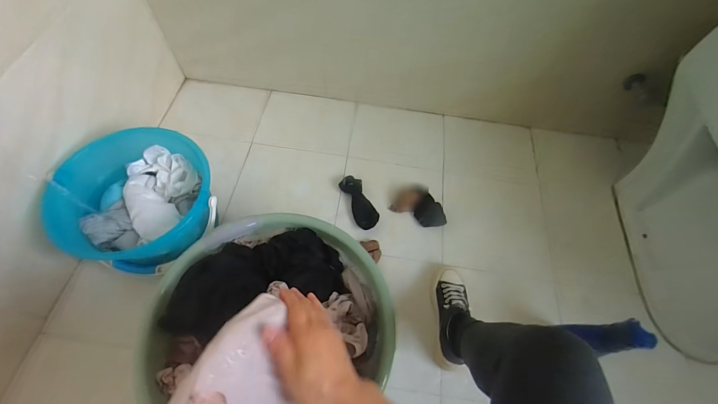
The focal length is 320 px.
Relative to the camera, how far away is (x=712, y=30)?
2.374 feet

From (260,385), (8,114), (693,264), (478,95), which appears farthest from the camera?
(478,95)

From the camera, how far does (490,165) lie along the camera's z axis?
3.395 ft

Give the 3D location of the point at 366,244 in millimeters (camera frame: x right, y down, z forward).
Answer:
(19, 112, 849)

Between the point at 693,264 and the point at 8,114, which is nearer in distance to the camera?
the point at 8,114

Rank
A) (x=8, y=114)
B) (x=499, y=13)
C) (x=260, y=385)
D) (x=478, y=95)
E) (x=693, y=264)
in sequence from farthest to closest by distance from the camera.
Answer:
(x=478, y=95), (x=499, y=13), (x=693, y=264), (x=8, y=114), (x=260, y=385)

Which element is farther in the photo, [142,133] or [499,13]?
[499,13]

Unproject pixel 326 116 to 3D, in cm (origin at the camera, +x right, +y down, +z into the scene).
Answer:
(-11.1, -29.3, 111.1)

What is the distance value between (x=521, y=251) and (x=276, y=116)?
34.34 inches

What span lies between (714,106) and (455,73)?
2.201ft

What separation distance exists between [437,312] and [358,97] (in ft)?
2.600

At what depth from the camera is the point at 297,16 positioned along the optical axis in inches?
41.10

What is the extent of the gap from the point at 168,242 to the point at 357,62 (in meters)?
0.838

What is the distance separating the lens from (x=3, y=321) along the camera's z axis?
65.9cm

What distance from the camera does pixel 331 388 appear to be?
11.89 inches

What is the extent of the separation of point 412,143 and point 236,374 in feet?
2.956

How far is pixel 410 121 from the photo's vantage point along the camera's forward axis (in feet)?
3.703

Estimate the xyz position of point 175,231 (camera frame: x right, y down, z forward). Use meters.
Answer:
(-0.363, 0.058, 0.637)

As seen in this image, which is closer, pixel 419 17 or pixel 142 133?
pixel 142 133

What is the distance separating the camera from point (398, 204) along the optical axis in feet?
2.999

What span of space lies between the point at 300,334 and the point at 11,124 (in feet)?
2.358

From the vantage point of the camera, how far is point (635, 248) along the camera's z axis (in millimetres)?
925

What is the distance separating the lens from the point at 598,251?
104.8 centimetres
